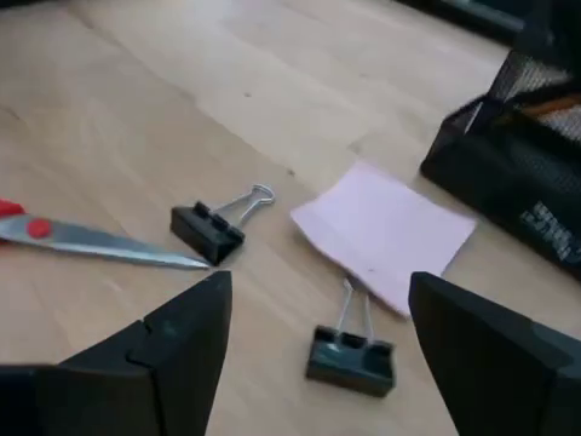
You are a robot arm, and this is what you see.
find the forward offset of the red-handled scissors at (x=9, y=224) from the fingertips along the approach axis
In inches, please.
Approx. 2.9 in.
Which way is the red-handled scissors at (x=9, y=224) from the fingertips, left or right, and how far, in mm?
About 140 mm to the left.
